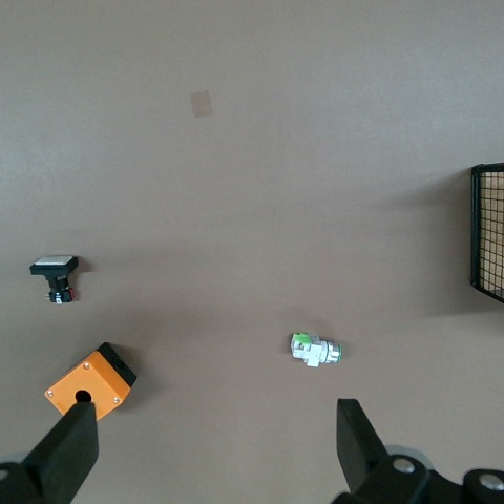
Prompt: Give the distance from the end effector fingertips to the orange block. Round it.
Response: 39 cm

